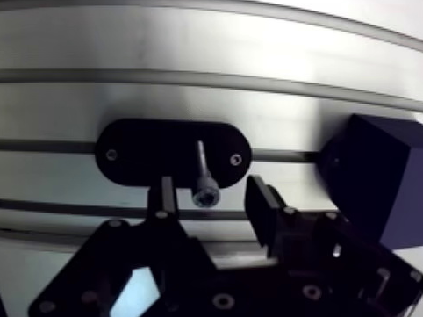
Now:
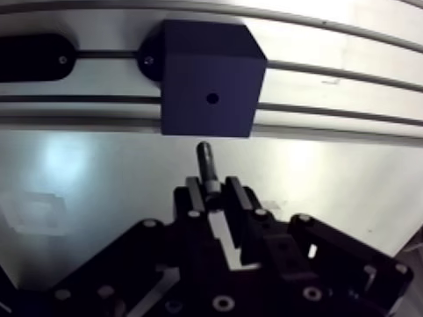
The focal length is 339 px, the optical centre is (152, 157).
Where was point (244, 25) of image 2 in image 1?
[417, 122]
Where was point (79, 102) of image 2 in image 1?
[231, 221]
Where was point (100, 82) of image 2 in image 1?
hidden
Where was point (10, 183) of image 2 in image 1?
out of view
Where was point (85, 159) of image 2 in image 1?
hidden
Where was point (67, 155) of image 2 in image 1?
hidden
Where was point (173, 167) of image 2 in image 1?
hidden
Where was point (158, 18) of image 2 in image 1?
[347, 111]
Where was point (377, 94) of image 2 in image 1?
out of view
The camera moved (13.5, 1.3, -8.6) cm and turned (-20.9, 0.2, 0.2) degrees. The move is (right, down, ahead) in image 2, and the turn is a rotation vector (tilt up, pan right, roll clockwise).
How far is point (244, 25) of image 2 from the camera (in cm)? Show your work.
Same point in image 1: (417, 122)
Lens distortion: too large to triangulate
Depth by eye ≈ 27.4 cm
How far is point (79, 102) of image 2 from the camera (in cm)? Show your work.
Same point in image 1: (231, 221)
Lens distortion: small
Corrected for the turn = (231, 221) rotated by (20.9, -0.2, -0.2) degrees = (230, 96)
Disparity in x = 230 − 79 = 151 px
Pixels from centre = 230 − 152 = 78 px
Depth = (focal length × move right − pixels from centre × move ahead) / disparity = (339 × 13.5 − 78 × (-8.6)) / 151 = (4576.5 − (-670.8)) / 151 = 5247.3 / 151 = 34.8 cm
